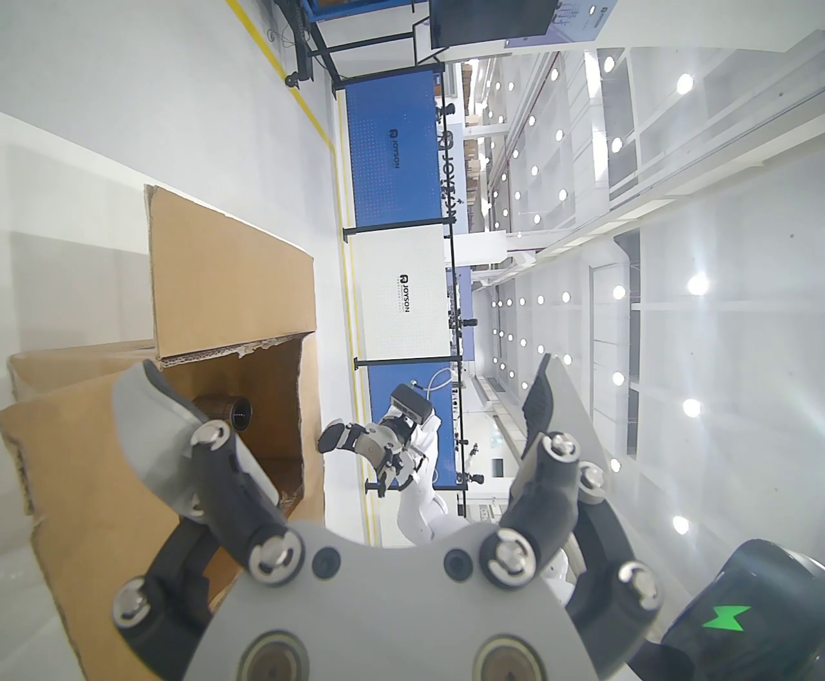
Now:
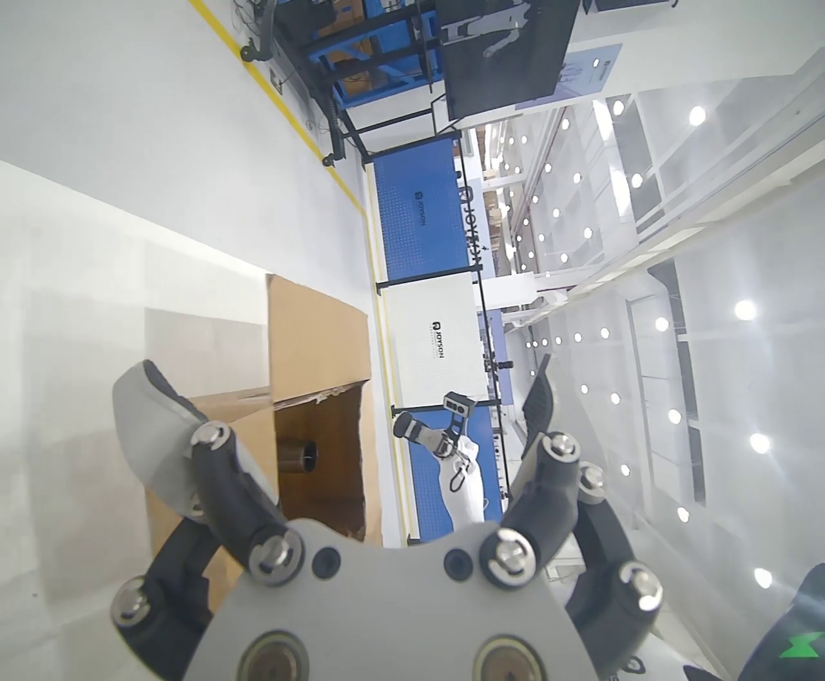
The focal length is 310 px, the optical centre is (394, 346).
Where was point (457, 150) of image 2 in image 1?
[439, 89]
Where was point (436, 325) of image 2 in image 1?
[403, 278]
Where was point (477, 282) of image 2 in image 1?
[448, 237]
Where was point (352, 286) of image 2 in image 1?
[315, 230]
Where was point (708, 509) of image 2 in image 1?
[638, 462]
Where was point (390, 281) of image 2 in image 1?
[358, 227]
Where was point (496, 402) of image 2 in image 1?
[457, 358]
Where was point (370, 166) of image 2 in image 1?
[341, 93]
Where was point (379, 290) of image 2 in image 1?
[346, 237]
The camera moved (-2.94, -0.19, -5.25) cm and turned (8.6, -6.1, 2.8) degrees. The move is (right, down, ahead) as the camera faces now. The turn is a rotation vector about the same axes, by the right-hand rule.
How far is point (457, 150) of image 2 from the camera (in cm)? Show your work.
In image 1: (439, 89)
Lens distortion: too large to triangulate
Depth by eye ≈ 321.8 cm
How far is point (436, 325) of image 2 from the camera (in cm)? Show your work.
In image 1: (403, 278)
Lens distortion: small
Corrected for the turn = (403, 278) rotated by (-8.6, 6.1, -2.8) degrees = (434, 324)
Parallax in x = 434 − 436 = -2 px, too small to triangulate
Depth by eye ≈ 319.7 cm
